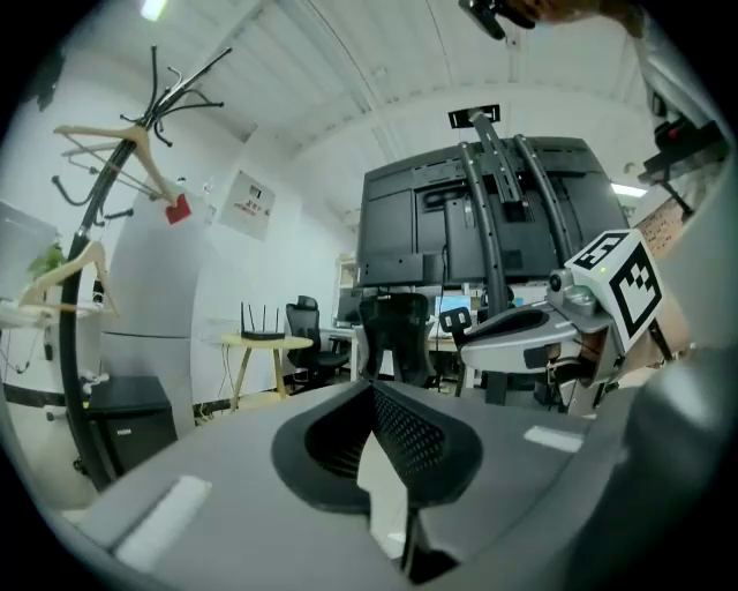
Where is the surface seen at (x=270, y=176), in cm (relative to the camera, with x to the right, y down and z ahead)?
(-104.7, -131.0, 152.9)

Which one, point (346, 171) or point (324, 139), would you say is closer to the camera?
point (324, 139)

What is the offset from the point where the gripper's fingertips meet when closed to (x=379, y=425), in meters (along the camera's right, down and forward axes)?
(0.000, 0.023, -0.021)

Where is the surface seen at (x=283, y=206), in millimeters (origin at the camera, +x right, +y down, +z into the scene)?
(-938, -1014, 1718)

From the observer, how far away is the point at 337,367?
5.590 feet

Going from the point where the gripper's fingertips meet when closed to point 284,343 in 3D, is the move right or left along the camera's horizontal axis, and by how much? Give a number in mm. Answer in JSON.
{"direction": "left", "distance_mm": 491}

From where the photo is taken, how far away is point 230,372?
1177 mm

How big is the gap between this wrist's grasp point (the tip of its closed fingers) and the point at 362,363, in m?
1.245

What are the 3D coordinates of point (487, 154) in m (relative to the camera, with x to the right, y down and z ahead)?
(0.435, -0.513, 0.447)

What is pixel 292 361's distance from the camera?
1670mm

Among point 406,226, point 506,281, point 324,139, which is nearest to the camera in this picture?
point 506,281

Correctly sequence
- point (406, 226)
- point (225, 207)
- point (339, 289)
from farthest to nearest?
1. point (339, 289)
2. point (225, 207)
3. point (406, 226)

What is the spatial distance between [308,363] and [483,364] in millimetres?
1747

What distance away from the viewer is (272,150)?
150.4cm

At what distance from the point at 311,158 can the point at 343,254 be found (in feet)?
4.996

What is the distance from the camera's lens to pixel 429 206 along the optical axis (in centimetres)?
63.3

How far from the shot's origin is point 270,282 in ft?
5.328

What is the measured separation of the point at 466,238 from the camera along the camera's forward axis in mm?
514

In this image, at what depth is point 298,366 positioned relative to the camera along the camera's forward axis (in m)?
1.659

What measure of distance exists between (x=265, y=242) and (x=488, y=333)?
1.894 m

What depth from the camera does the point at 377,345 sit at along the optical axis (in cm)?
124.2

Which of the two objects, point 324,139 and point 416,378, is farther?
point 324,139

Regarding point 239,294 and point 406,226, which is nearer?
point 406,226

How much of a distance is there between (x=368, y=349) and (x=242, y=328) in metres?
0.879

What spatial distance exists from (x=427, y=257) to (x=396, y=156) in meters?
2.086

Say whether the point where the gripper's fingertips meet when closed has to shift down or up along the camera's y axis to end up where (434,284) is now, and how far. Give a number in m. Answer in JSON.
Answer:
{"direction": "up", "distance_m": 0.095}

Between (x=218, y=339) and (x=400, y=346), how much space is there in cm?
142.1
